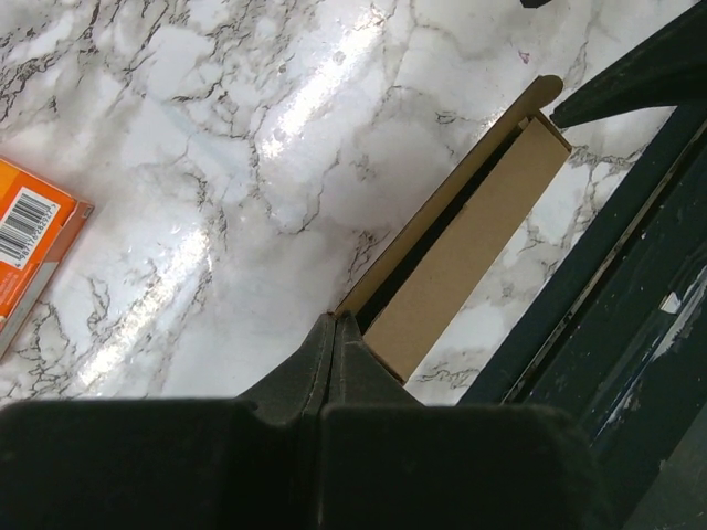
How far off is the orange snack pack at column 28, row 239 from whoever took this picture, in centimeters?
About 20.1 cm.
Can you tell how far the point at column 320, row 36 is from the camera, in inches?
About 9.8 in.
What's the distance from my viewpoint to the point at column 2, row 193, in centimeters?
About 19.8 cm.
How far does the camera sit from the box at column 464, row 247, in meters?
About 0.165 m.
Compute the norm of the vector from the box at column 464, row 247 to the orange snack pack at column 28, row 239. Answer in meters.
About 0.199 m.
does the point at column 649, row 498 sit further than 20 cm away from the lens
Yes.
